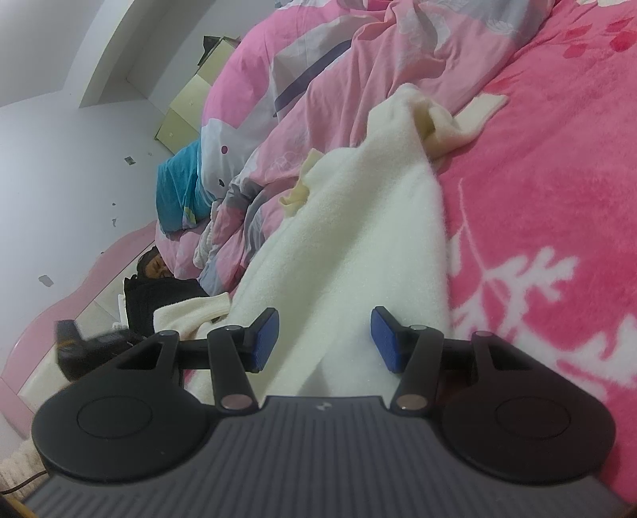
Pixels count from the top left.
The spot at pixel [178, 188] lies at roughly 86.3 centimeters from the camera.
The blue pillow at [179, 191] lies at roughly 86.7 centimeters from the camera.
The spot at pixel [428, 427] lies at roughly 4.8 centimeters from the camera.
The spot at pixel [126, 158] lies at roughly 186.2 centimeters from the camera.
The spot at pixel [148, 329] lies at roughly 58.1 centimeters from the camera.
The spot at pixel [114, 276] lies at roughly 128.7 centimeters from the camera.
